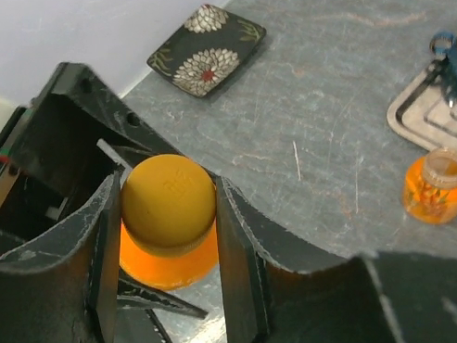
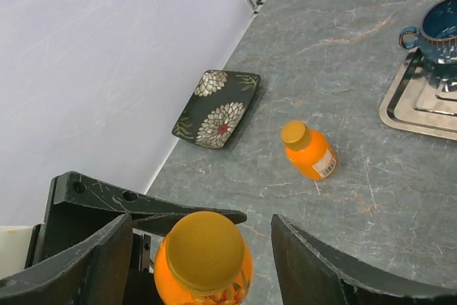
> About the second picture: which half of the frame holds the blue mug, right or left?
right
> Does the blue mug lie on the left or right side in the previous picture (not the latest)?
right
